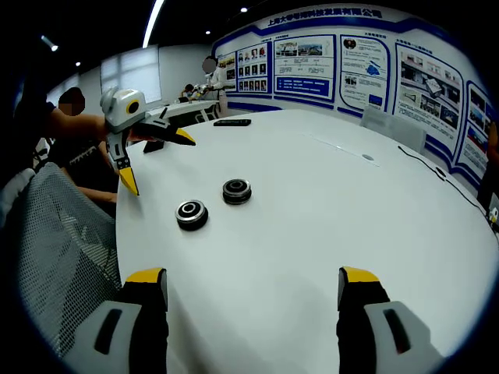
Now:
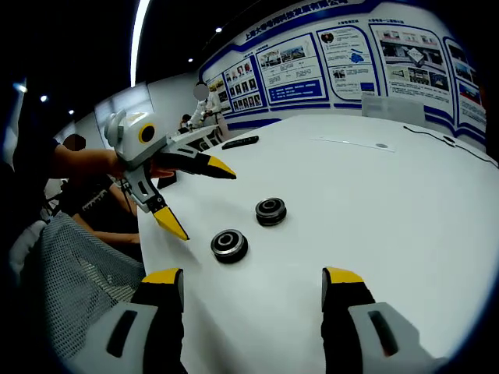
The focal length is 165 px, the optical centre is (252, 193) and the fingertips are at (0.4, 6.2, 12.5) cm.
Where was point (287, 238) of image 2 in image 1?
[248, 218]
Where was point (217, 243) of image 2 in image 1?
[181, 210]
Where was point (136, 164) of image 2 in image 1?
[119, 129]
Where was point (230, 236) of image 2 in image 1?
[193, 206]
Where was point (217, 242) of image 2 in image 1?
[180, 209]
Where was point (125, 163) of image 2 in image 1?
[111, 127]
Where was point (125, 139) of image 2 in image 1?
[115, 109]
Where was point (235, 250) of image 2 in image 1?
[195, 218]
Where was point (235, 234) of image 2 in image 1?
[198, 204]
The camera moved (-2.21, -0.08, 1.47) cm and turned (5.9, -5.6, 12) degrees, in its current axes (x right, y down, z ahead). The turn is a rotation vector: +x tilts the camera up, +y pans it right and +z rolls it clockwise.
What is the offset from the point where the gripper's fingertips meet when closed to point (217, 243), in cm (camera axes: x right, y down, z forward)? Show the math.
Match in image 1: (181, 210)
Lens distortion: too large to triangulate
Depth by eye ≈ 18.7 cm
Right of the camera ≈ -4.1 cm
Down from the camera ≈ 6.0 cm
Offset = (right, down, depth) − fingertips = (-4.1, 6.0, 18.7) − (0.4, 6.2, 12.5) = (-4.5, -0.2, 6.2) cm
Between the fingers? no
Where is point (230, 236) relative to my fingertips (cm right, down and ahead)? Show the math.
Match in image 1: (193, 206)
Lens distortion: too large to triangulate
Depth by eye ≈ 19.1 cm
Right of the camera ≈ -2.6 cm
Down from the camera ≈ 5.2 cm
Offset = (right, down, depth) − fingertips = (-2.6, 5.2, 19.1) − (0.4, 6.2, 12.5) = (-3.0, -1.0, 6.6) cm
Between the fingers? no
